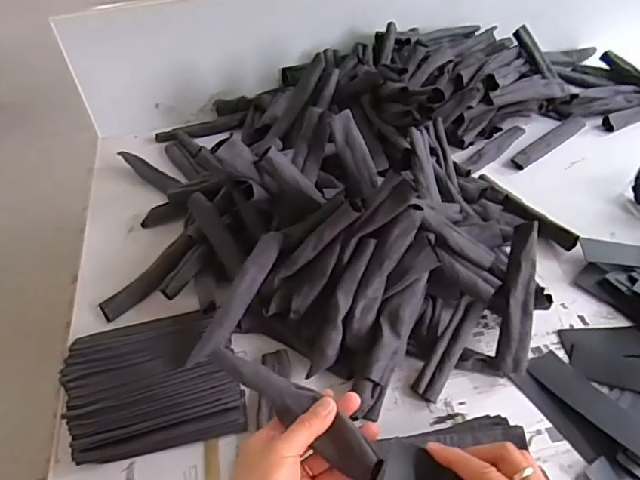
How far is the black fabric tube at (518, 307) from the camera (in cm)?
61.2
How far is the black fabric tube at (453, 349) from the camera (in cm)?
62.5
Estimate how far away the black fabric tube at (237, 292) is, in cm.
60.3
